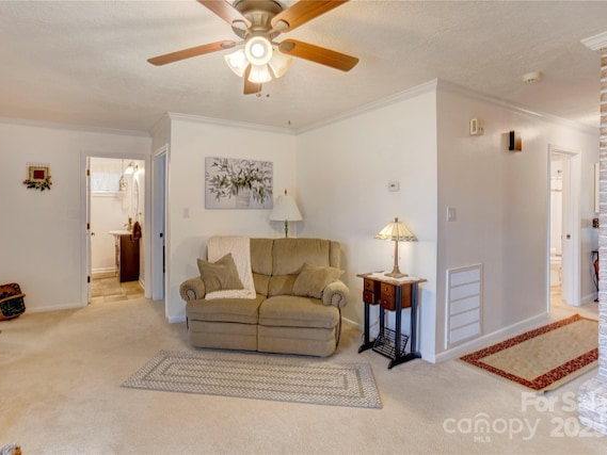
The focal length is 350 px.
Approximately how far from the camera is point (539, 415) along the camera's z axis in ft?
7.20

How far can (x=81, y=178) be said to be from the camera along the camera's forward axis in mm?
4284

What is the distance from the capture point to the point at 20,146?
3.96 m

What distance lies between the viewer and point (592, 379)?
7.18 feet

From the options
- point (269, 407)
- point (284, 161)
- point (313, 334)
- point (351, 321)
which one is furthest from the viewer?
point (284, 161)

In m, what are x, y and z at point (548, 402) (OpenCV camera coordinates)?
(1.59, 1.13, 2.34)

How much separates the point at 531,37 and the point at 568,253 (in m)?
3.34

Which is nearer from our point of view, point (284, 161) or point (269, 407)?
point (269, 407)

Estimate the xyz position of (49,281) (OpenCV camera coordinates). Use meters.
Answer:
(-3.11, 0.67, 4.17)

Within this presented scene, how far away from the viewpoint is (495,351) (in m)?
3.12

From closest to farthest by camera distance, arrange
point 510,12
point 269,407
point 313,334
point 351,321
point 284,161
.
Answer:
point 510,12 < point 269,407 < point 313,334 < point 351,321 < point 284,161

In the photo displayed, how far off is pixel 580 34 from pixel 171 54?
2.33 m

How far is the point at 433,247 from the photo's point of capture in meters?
2.90

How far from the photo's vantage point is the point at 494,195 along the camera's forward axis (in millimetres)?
3330

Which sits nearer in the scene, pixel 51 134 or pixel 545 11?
pixel 545 11

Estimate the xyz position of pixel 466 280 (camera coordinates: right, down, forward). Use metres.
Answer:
(1.42, 0.47, 3.13)

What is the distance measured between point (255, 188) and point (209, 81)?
1670 mm

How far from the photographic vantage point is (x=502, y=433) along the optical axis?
2.02 metres

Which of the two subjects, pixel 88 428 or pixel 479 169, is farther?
pixel 479 169

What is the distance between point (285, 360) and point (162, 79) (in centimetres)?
245

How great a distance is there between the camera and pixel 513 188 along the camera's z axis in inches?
138

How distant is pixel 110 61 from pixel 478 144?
3019 mm

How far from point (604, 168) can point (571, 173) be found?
2658 millimetres
